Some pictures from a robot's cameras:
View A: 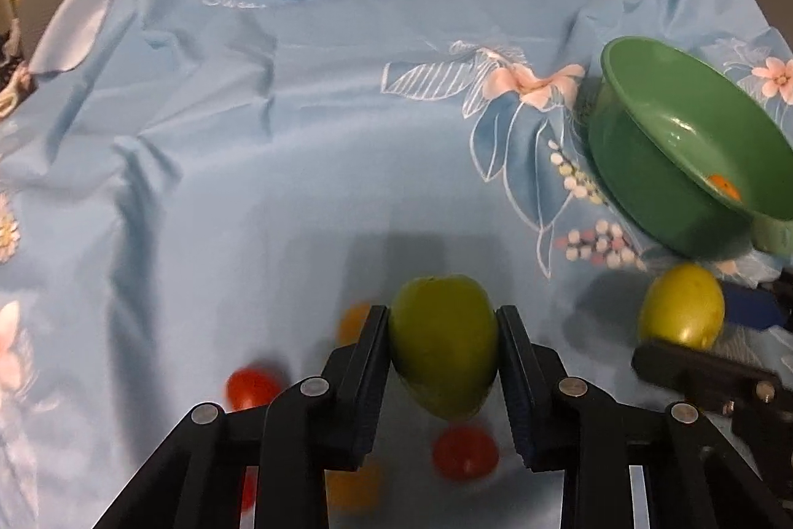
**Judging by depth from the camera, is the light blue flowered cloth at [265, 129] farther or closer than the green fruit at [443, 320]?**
farther

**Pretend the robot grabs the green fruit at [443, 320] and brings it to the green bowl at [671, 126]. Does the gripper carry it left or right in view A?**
right

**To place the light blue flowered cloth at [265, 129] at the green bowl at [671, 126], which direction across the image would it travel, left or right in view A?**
right

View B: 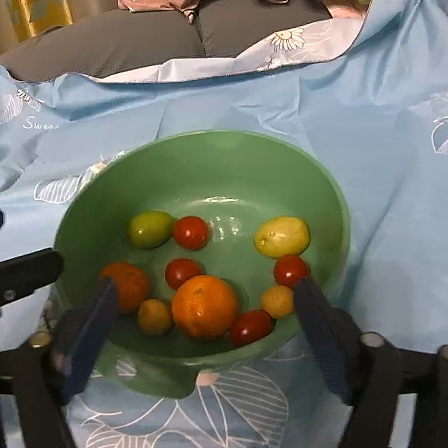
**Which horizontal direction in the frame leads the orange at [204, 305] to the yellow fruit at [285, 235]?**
right

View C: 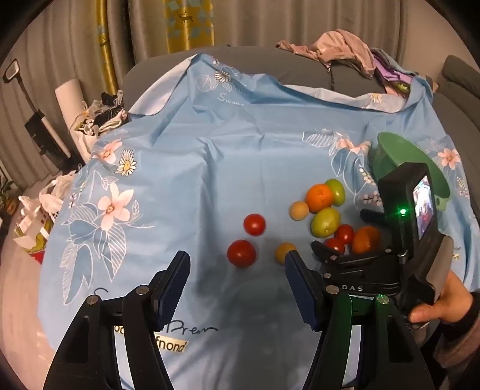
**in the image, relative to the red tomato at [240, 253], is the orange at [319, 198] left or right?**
right

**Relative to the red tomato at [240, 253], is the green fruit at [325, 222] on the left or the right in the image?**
right

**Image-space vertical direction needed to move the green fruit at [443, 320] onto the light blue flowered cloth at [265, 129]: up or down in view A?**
up

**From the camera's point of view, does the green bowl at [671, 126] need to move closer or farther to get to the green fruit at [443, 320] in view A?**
closer

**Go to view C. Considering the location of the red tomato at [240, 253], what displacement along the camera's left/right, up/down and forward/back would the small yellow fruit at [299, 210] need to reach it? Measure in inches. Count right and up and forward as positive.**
-3.1, -1.8, -1.7

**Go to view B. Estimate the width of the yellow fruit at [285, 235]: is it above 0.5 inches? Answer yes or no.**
yes

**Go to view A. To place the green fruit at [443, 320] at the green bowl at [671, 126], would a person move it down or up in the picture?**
up

